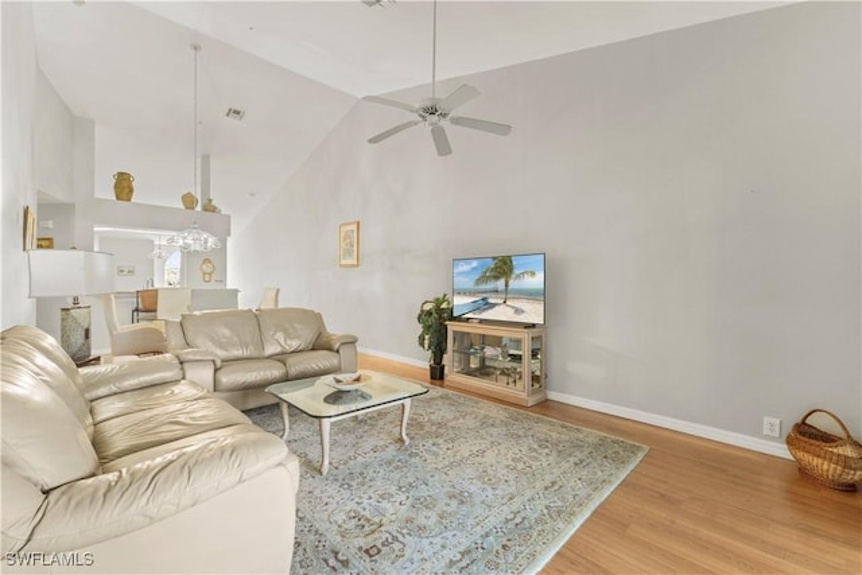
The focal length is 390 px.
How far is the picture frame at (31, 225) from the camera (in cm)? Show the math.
Edges: (29, 206), (29, 250)
Real size ~ 35.2 cm
Apparent size = 250 - 206 = 44 px
Depth = focal length * real size / apparent size = 390 * 35.2 / 44 = 312.0 cm
